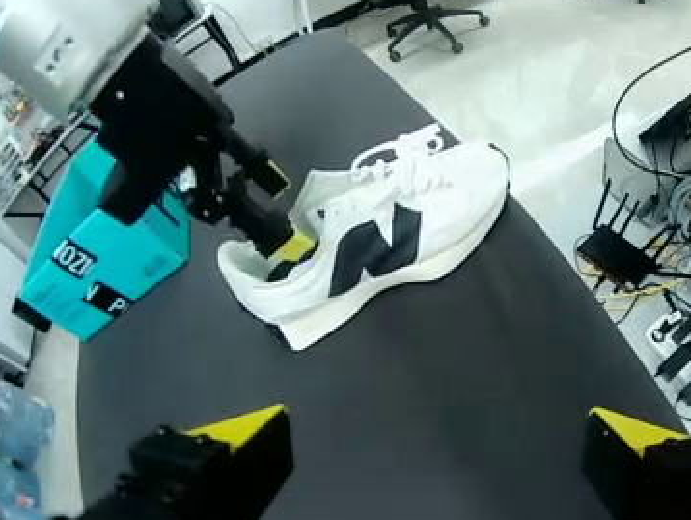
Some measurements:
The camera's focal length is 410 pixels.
Q: Now determine: the surface at x=259, y=422 or the surface at x=209, y=252, which is farther from the camera?
A: The surface at x=209, y=252.
Q: Please tell me the depth of the surface at x=593, y=194 as seen from the camera.
A: 120.4cm.
Q: Say the depth of the surface at x=213, y=57.
A: 298.8cm.
Q: I need the actual distance from the surface at x=375, y=57 to the surface at x=354, y=372, not the on-screen one.
A: 248.4cm.
Q: If you stretched a string from the surface at x=259, y=422 straight to the surface at x=593, y=194, how long would it be?
A: 143.4cm.
Q: How far does the surface at x=354, y=372 lie from the point of view of this shot?
A: 36.4cm.
Q: Can you see whether the surface at x=375, y=57 or the surface at x=122, y=360 is farther from the camera?
A: The surface at x=375, y=57.
Q: What distance separates the surface at x=122, y=360 from the surface at x=209, y=252?
A: 21.3cm.
